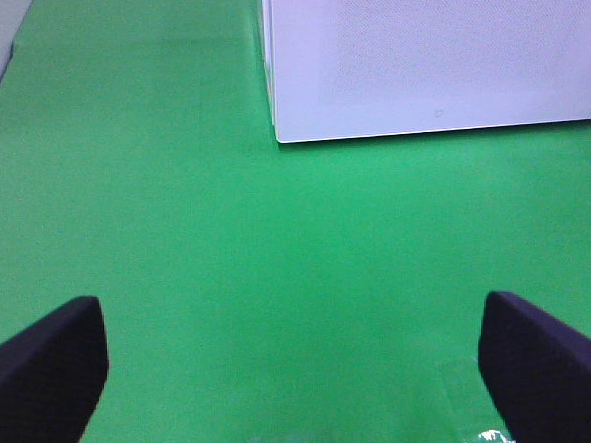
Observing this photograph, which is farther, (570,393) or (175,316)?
(175,316)

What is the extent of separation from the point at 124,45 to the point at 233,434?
559mm

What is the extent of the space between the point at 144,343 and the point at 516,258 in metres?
0.333

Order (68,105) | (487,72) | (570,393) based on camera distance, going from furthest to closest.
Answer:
(68,105), (487,72), (570,393)

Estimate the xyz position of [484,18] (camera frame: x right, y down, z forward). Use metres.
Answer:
(0.174, -0.187, 0.452)

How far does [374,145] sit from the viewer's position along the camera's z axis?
1.820 ft

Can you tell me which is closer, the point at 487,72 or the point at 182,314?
the point at 182,314

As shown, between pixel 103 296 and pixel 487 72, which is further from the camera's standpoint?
pixel 487 72

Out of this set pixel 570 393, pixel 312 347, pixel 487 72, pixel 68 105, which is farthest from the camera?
pixel 68 105

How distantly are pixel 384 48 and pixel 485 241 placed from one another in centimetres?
20.5

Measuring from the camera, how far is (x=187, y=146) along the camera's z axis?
55.7 centimetres

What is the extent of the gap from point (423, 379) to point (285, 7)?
0.320m

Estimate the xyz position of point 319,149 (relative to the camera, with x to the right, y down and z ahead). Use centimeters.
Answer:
(2.7, -8.1, 55.1)

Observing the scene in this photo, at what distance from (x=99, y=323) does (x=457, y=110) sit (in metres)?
0.490

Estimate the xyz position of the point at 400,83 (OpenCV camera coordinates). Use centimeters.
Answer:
(10.6, -13.9, 49.2)

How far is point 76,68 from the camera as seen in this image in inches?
25.88

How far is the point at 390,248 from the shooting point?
463 millimetres

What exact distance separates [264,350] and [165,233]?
0.513 ft

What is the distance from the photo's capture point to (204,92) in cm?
62.1

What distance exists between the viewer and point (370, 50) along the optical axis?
45.9 cm

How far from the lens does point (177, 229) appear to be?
480 mm

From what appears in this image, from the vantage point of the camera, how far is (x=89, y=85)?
0.634m

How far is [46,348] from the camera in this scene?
3.72 inches
